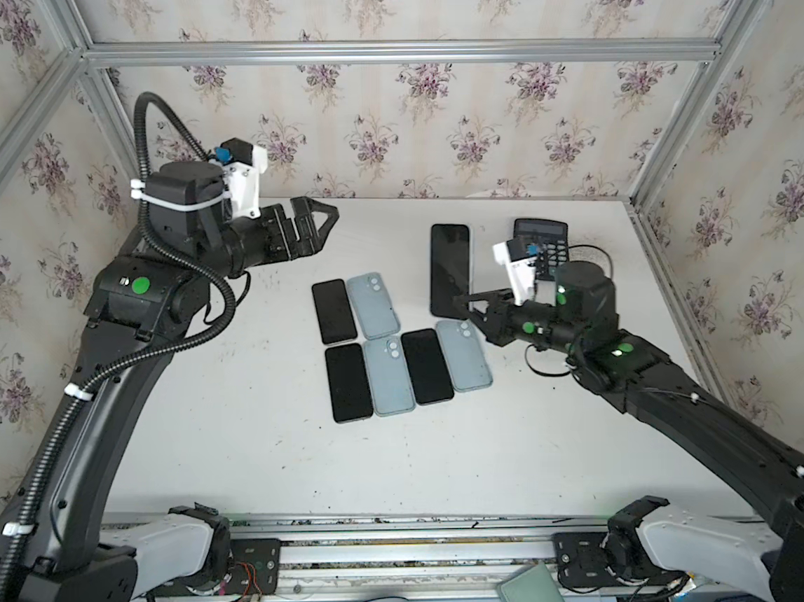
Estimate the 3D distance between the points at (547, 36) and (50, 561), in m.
1.07
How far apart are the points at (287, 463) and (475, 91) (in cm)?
81.7
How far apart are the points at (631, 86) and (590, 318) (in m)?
0.70
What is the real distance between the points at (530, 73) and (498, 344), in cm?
64.4
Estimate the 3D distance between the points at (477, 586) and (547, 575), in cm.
10.1
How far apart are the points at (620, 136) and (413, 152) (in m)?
0.47
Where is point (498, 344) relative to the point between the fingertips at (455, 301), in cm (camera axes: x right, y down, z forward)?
4.5, 4.8, -9.1
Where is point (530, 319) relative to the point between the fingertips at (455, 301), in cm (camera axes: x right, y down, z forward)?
8.7, 1.5, -9.4
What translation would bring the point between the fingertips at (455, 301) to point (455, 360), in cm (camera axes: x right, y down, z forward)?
2.4, 12.7, 17.5
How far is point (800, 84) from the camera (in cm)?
84.1
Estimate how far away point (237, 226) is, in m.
0.56
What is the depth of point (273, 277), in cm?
109.1
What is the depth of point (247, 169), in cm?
58.1
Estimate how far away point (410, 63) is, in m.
1.06
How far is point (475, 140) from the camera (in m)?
1.19
